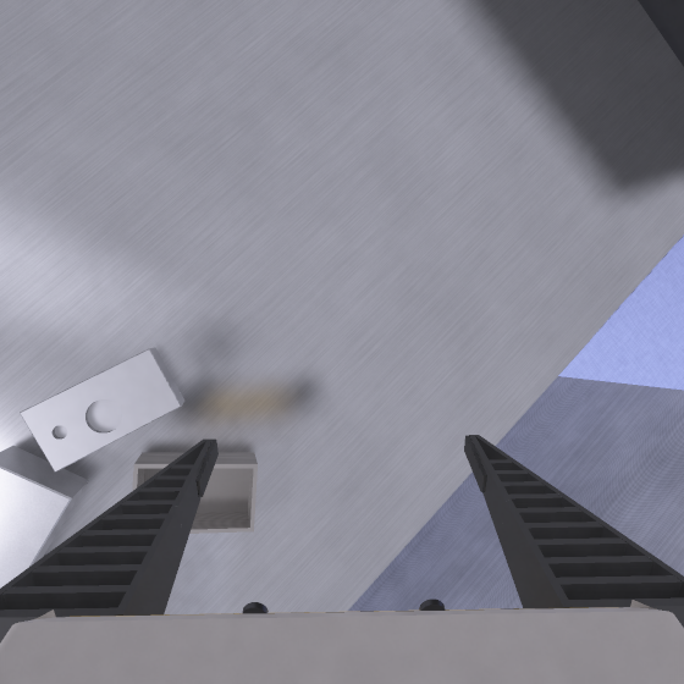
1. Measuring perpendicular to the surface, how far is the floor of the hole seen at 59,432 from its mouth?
4 mm
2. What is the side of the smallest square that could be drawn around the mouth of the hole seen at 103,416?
18 mm
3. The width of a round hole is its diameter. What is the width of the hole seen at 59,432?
7 mm
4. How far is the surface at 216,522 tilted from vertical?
0°
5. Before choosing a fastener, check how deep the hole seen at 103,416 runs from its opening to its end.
4 mm
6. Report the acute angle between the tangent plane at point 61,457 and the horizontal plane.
0°
